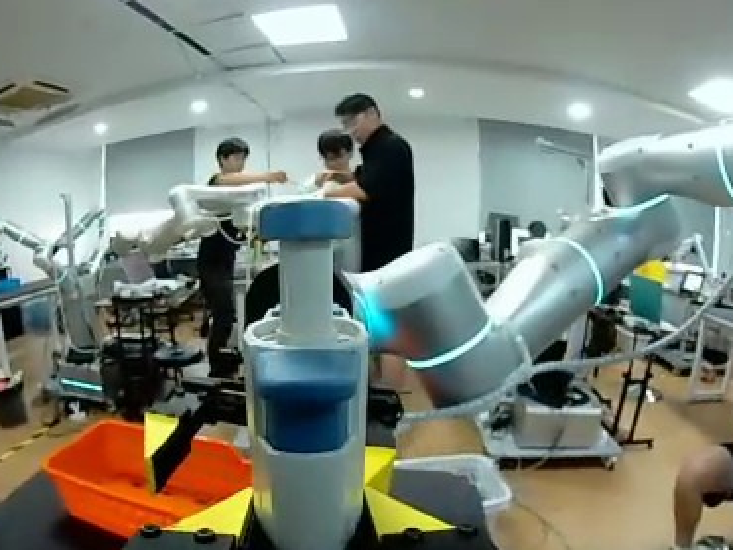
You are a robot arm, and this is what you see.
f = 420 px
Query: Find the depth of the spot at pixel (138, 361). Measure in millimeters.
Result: It's about 2269 millimeters away.
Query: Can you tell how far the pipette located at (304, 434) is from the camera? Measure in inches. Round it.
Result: I'd say 3 inches.
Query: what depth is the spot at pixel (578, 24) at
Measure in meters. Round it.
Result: Close to 2.31 meters.
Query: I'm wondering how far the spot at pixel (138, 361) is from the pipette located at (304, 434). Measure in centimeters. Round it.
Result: 264 centimeters
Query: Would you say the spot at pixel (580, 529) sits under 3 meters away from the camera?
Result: Yep.
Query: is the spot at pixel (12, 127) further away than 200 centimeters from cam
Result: Yep.
